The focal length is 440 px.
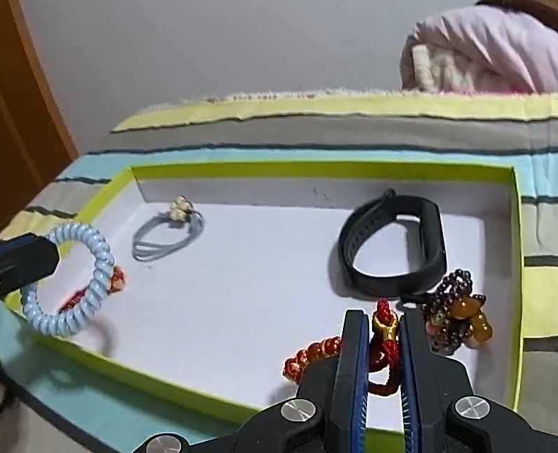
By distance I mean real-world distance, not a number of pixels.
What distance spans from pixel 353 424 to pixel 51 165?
3.817 ft

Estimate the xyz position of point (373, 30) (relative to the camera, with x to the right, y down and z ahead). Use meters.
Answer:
(0.267, -0.599, 1.207)

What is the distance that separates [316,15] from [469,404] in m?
1.284

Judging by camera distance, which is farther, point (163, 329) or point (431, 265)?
point (163, 329)

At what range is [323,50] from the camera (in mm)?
1243

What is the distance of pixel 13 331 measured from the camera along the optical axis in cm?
26.7

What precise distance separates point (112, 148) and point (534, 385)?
464 mm

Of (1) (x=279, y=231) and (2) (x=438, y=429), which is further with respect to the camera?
(1) (x=279, y=231)

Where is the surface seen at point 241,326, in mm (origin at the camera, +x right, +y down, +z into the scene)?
(-20, 50, 216)

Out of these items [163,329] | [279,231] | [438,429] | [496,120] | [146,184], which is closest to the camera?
[438,429]

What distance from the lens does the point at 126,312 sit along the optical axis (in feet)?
0.815

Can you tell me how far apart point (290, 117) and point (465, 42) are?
322mm

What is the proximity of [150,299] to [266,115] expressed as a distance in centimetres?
22.4

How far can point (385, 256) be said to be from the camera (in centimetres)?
22.4

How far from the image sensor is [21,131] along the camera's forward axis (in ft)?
3.218

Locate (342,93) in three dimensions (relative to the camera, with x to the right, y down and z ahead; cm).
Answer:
(5.8, -12.8, 40.2)

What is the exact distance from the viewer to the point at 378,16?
1.181 metres

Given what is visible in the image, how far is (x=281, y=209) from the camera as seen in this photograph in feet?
0.927

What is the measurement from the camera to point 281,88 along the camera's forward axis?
131.2cm

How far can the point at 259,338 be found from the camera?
20.7 centimetres

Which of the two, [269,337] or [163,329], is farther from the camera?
[163,329]

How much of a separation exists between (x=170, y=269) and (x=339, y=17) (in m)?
1.143

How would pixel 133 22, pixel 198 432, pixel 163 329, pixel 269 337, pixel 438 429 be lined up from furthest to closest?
1. pixel 133 22
2. pixel 163 329
3. pixel 269 337
4. pixel 198 432
5. pixel 438 429
